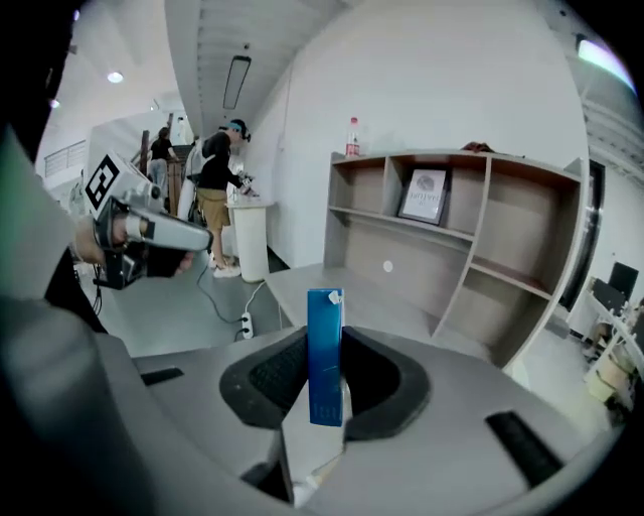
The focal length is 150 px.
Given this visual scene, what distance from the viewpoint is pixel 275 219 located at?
1801 mm

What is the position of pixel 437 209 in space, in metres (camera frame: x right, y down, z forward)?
(0.371, -0.152, 0.427)

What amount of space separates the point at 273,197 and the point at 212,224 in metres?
0.770

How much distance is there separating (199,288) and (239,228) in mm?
724

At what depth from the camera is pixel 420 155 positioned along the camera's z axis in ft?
1.245

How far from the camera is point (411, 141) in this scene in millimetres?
472

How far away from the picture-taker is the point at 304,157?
3.596ft

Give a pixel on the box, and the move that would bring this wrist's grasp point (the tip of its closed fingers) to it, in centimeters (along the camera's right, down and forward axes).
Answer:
(325, 355), offset (0.7, 1.5, -1.4)

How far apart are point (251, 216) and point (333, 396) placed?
4.666ft

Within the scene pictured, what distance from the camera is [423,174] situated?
18.10 inches

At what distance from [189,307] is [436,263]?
64.82 inches

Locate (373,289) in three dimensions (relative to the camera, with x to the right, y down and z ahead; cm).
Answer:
(22.9, 16.4, 69.0)

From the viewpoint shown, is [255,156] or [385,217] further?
[255,156]

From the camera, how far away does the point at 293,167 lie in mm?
1260

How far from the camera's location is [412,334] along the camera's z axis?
1.428ft

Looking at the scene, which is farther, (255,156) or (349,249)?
(255,156)

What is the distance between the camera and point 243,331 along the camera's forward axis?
85.9 cm

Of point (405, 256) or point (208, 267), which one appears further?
point (208, 267)
